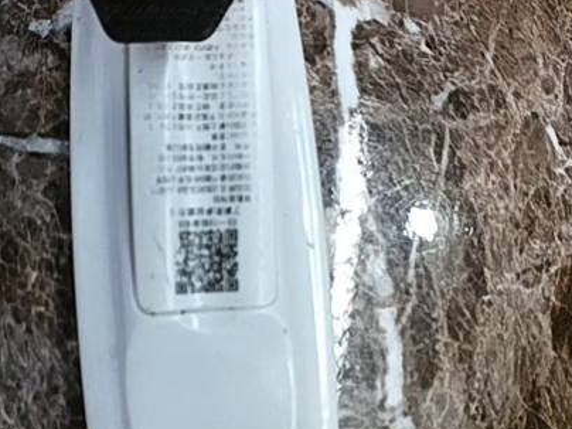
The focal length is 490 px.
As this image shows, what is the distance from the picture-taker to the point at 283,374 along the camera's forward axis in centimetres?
8.1

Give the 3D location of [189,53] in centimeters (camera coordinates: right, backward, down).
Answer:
(-1.6, -8.1, -2.8)

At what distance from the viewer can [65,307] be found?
9.3 cm

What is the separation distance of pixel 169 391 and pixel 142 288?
0.73 inches

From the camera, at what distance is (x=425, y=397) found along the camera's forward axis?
11.0 centimetres

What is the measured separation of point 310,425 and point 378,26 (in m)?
0.102

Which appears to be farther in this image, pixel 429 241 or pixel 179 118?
pixel 429 241

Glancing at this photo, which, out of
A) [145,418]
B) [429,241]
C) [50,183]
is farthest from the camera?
[429,241]

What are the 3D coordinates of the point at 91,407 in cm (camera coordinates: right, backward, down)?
(-3.5, -7.9, 3.5)

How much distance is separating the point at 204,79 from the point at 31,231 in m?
0.050

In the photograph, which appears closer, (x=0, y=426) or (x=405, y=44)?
(x=0, y=426)

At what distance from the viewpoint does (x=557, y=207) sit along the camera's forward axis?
132 mm

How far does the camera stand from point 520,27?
0.142 m

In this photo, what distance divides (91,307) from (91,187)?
0.022 meters

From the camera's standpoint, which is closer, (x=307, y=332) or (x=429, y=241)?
(x=307, y=332)

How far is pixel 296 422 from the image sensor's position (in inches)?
3.19

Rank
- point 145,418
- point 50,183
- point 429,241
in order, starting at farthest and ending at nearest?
point 429,241 > point 50,183 > point 145,418

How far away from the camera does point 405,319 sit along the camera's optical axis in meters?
0.112

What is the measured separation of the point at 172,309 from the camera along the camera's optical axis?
78 millimetres

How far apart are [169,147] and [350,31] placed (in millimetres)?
69

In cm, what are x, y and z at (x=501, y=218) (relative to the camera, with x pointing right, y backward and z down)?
(5.9, -12.5, 0.0)

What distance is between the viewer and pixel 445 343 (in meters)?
0.114

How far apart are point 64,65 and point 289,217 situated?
6.5 centimetres
